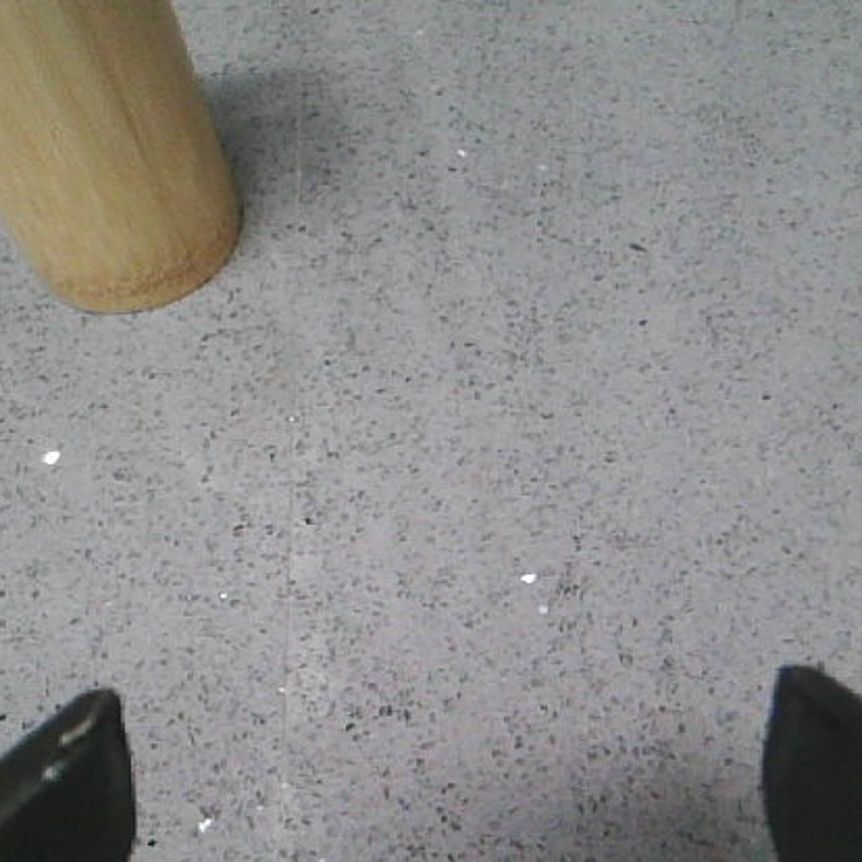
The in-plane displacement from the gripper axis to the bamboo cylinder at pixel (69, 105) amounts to 107 mm left and 67 mm up.
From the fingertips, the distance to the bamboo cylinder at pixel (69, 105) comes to 239 mm.
